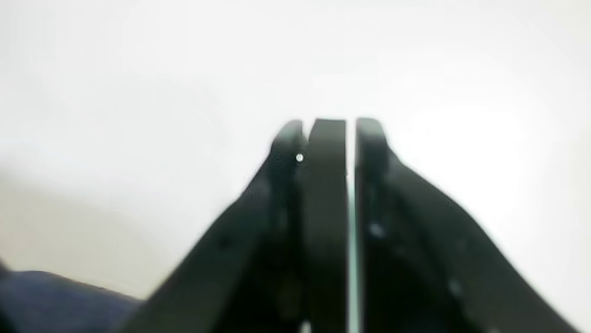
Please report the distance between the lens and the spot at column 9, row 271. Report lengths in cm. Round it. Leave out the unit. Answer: 18
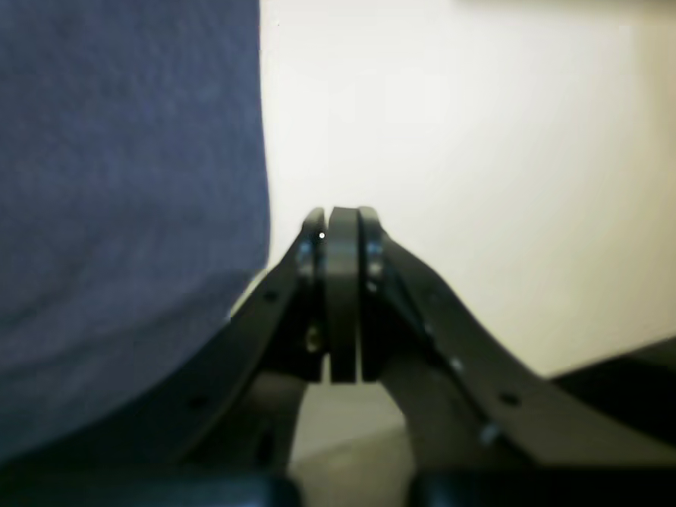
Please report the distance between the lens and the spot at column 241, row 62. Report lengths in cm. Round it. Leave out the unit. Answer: 17
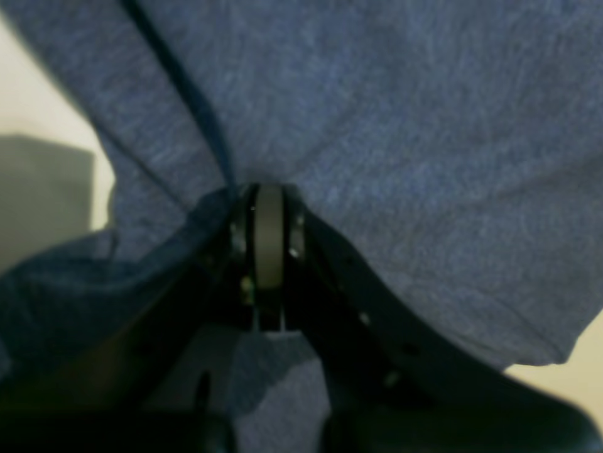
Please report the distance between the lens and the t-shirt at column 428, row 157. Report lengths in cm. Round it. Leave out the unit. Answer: 14
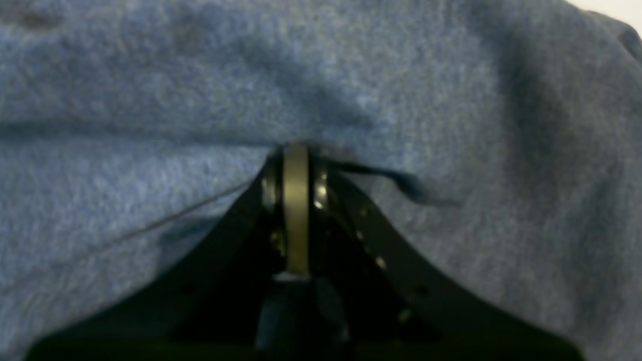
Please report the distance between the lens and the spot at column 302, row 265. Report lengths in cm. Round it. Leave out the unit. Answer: 10
